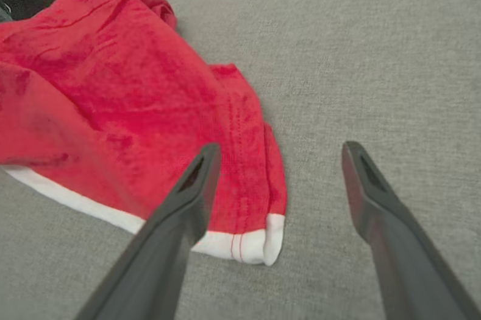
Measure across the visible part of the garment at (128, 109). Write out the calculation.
True size ≈ 13.4 cm
Endpoints: (67, 205), (178, 34)
Size in pixels = √((178 - 67)² + (205 - 34)²) = 204 px
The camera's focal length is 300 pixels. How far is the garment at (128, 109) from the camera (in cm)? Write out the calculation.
Distance = focal length × true size / size in pixels = 300 × 13.4 / 204 = 19.7 cm
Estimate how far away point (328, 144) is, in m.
0.152
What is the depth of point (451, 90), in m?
0.148
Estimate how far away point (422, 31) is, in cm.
17.7
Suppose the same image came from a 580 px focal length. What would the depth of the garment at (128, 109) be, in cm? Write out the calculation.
Distance = focal length × true size / size in pixels = 580 × 13.4 / 204 = 38.1 cm
